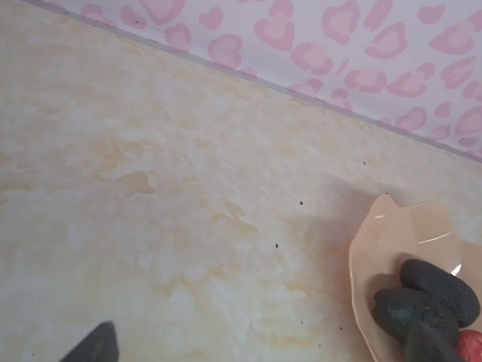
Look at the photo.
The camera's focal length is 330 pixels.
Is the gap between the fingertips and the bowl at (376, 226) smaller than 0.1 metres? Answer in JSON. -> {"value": false}
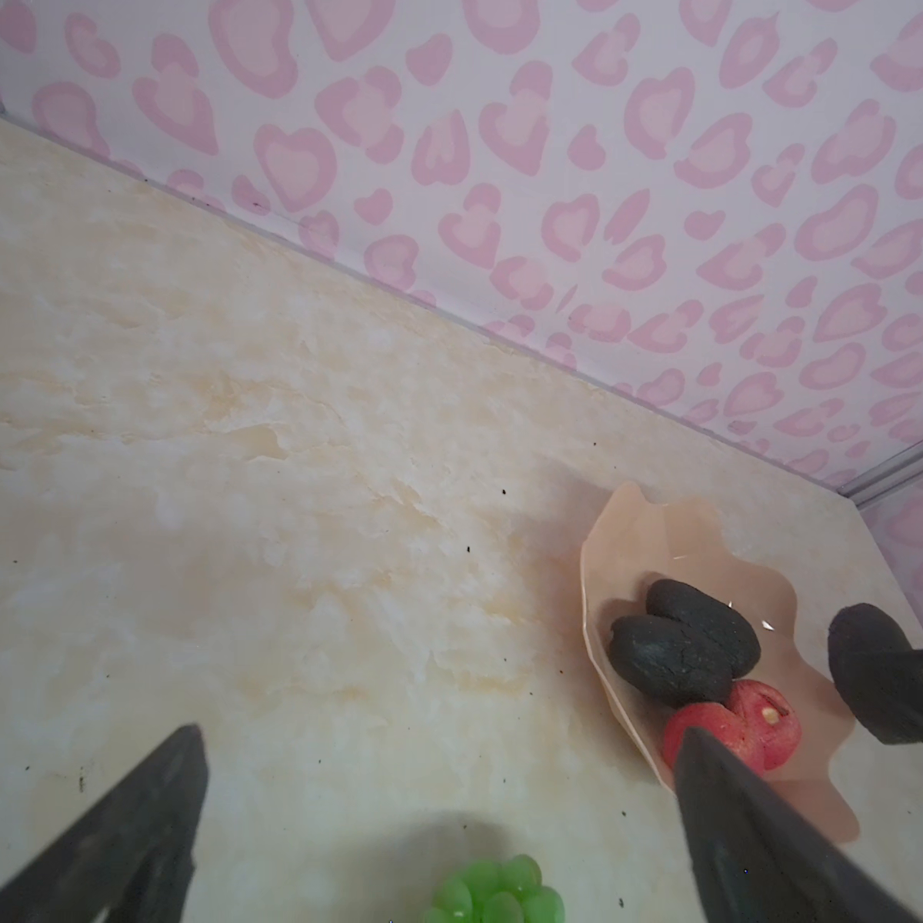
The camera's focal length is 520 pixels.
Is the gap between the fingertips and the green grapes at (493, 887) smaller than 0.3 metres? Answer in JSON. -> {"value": true}
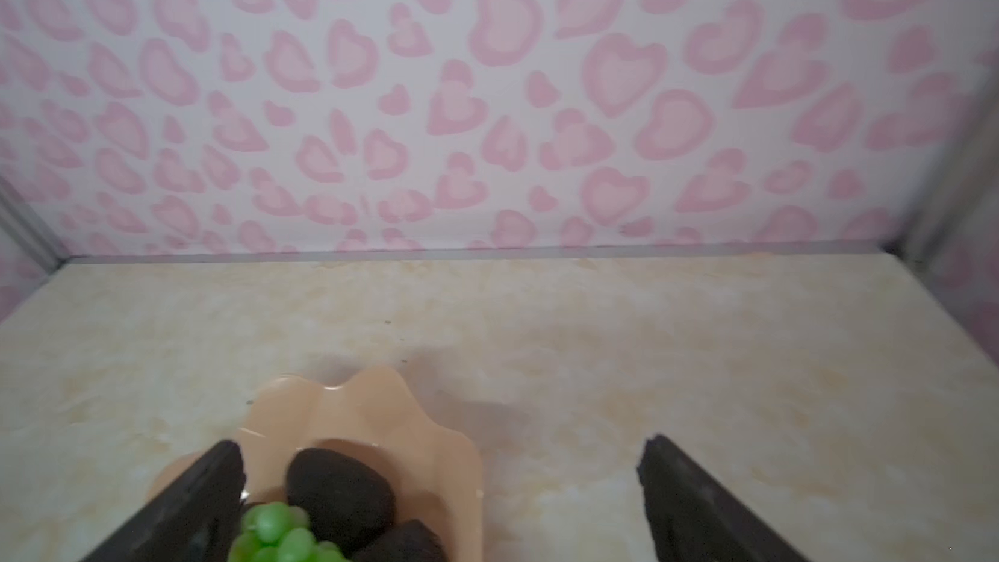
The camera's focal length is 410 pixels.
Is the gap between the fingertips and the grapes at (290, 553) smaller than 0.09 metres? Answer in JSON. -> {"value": false}
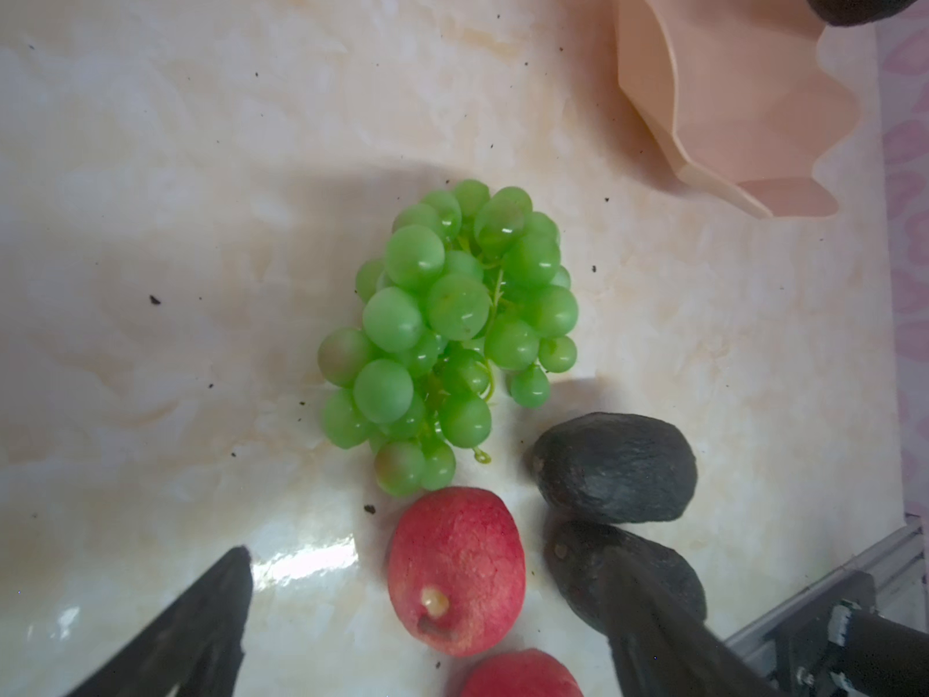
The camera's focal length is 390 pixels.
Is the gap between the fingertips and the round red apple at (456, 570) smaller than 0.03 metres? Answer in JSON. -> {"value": false}
